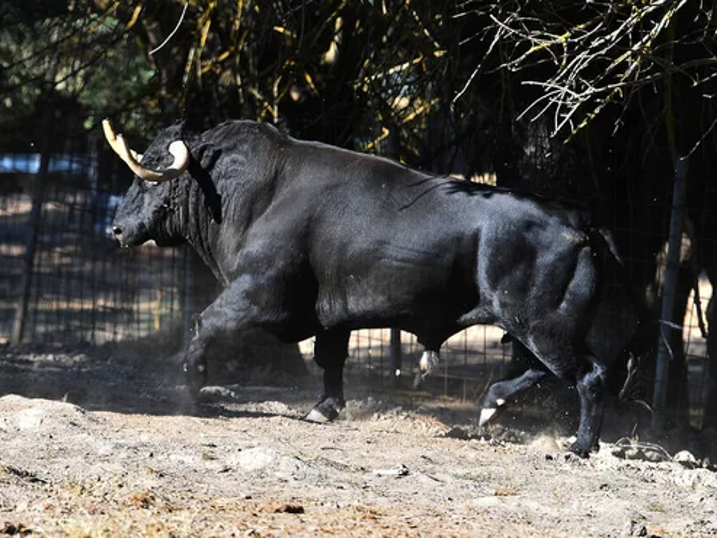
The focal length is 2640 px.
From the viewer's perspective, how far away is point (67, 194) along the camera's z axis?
981 inches

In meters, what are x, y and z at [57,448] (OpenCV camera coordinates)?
(-1.42, 0.85, 12.42)

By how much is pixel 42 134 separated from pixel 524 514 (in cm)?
1391

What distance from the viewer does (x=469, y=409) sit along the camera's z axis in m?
19.7

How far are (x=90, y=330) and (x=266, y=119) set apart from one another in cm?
508

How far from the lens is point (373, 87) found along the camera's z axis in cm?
1850

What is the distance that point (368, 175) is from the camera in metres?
15.6

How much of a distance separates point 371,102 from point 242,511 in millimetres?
8979

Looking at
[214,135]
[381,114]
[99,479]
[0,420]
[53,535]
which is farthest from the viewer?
[381,114]

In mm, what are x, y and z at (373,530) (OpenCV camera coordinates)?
(55, 994, 10040)

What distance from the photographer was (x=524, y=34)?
1541cm

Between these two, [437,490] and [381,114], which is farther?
[381,114]

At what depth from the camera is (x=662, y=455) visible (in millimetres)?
15975

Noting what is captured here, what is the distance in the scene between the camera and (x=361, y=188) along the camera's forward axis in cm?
1557

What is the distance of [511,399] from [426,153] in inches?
188

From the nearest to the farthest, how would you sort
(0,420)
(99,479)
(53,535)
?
(53,535)
(99,479)
(0,420)

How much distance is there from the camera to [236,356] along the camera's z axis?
21.6 meters

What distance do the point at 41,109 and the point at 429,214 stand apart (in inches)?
435

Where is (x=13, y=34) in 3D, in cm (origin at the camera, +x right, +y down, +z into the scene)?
(-319, -217, 2437)

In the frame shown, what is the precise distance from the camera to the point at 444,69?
17.2 meters

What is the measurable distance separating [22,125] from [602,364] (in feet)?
63.6

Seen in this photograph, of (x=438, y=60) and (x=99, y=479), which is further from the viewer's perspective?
(x=438, y=60)
